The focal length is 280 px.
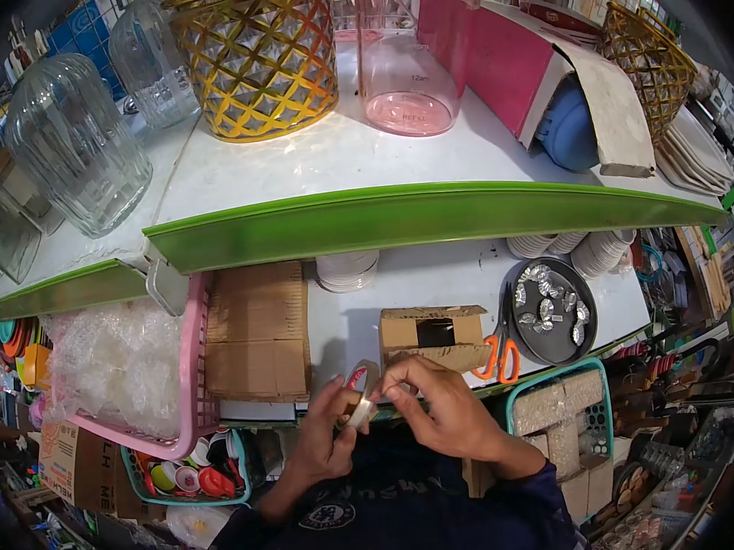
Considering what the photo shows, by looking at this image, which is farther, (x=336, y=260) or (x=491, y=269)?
(x=491, y=269)

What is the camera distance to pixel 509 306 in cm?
46.5

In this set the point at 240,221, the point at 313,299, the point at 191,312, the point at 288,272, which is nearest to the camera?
the point at 240,221

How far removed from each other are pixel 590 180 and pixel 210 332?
493mm

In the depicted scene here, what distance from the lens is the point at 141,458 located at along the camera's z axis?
1.678 feet

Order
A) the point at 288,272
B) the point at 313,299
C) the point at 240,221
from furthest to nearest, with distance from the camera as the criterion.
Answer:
the point at 313,299, the point at 288,272, the point at 240,221

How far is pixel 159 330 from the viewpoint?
1.242ft

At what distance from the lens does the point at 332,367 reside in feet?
1.42

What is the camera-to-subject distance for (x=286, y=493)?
26.3 centimetres

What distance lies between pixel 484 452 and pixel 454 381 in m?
0.08

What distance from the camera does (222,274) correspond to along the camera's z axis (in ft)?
1.39

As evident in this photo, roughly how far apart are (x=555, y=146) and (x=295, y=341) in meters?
0.37

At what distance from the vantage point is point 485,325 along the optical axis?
1.518 ft

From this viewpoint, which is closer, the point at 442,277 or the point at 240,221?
the point at 240,221

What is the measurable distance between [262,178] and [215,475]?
2.672 ft

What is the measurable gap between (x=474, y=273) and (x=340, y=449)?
39.3 cm

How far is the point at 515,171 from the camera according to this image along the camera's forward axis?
0.454 ft

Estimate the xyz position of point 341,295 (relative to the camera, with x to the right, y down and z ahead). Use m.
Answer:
(-0.044, 0.035, 0.483)

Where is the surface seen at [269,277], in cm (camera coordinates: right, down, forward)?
(-15.2, 0.4, 42.2)

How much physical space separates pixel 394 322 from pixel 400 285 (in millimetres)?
161

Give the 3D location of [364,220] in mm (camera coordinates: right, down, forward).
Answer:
(-1, -26, 131)

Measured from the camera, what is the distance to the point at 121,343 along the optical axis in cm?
35.8

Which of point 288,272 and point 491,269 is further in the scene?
point 491,269
